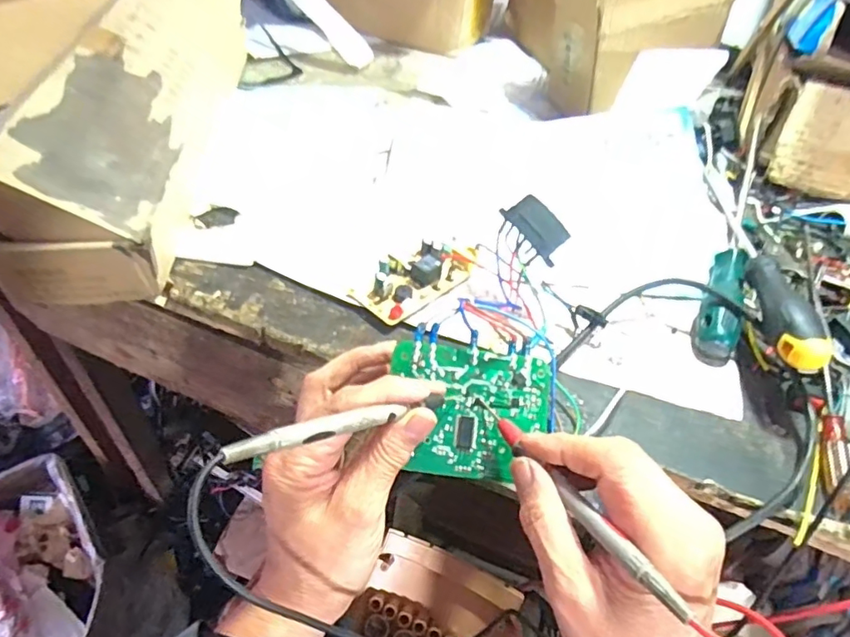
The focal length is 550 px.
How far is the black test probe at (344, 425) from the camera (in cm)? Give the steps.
Opposite edges: (216, 456), (443, 398)
Real size ≈ 11.3 cm
Size in the image = √((443 − 216)² + (456 − 398)²) = 234 px
Distance = focal length × real size / size in the image = 550 × 11.3 / 234 = 26.6 cm
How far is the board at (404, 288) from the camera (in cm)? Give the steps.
Opposite edges: (374, 315), (476, 247)
Real size ≈ 9.3 cm
Size in the image = √((476 − 374)² + (315 − 247)²) = 123 px
Distance = focal length × real size / size in the image = 550 × 9.3 / 123 = 41.6 cm
